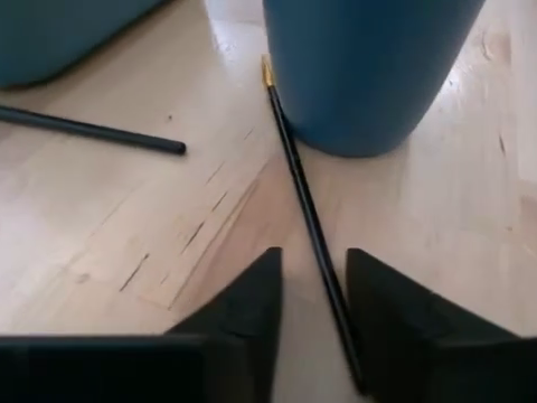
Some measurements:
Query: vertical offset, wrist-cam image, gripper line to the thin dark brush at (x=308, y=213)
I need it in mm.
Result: Up by 14 millimeters.
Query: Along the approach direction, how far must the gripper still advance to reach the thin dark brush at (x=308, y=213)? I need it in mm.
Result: ~10 millimeters.
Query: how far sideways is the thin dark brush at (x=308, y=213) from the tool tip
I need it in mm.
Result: Left by 2 millimeters.
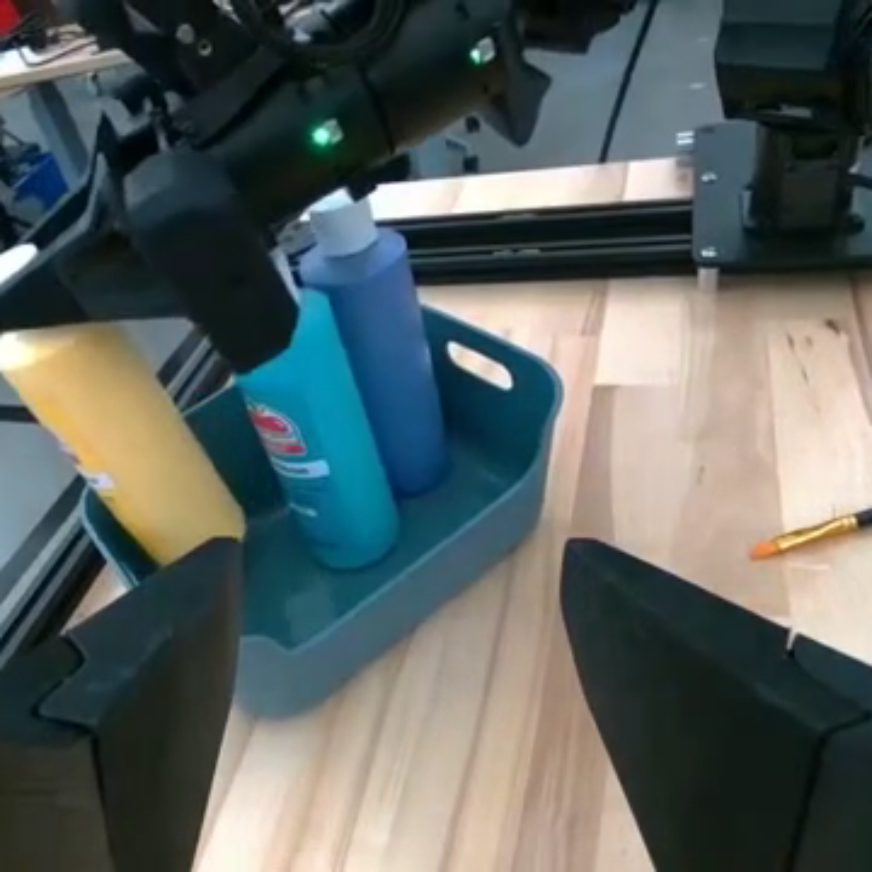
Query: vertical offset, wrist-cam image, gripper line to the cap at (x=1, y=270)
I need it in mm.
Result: Up by 17 millimeters.
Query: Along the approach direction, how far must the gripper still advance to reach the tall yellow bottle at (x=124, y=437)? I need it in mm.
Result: ~206 millimeters.
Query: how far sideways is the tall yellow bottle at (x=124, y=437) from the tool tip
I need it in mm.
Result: Left by 98 millimeters.
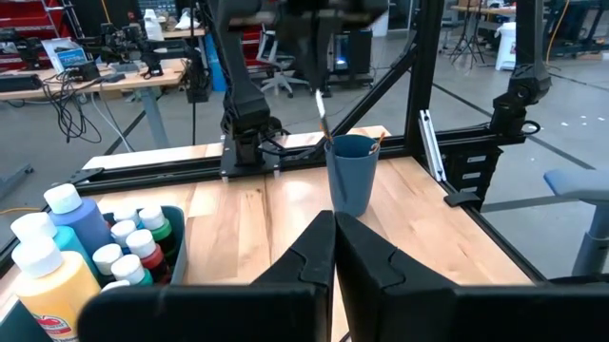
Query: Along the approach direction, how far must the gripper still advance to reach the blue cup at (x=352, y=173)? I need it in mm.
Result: ~340 millimeters.
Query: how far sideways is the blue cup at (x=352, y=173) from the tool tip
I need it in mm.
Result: Right by 57 millimeters.
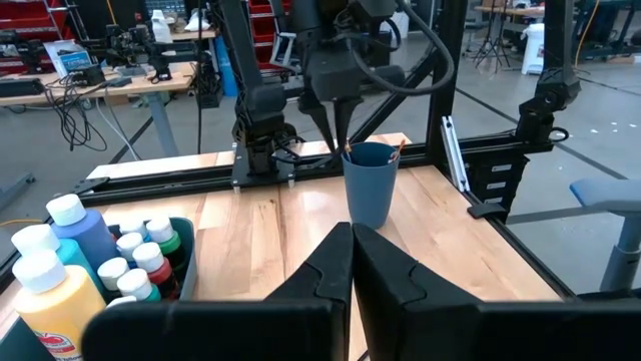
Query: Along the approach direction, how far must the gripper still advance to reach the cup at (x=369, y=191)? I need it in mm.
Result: ~346 millimeters.
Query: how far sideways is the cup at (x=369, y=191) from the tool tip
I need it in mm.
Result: Right by 55 millimeters.
